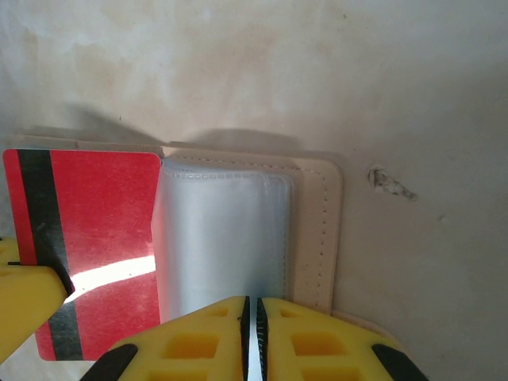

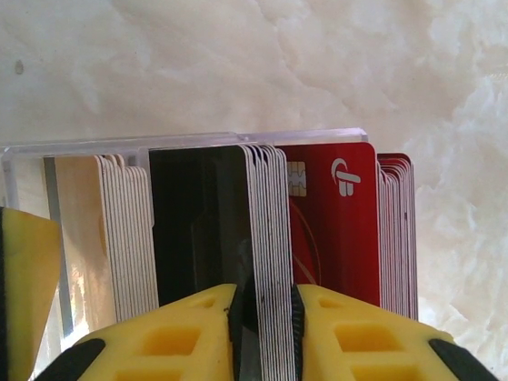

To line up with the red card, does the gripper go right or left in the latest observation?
right

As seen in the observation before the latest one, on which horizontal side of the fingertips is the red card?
left

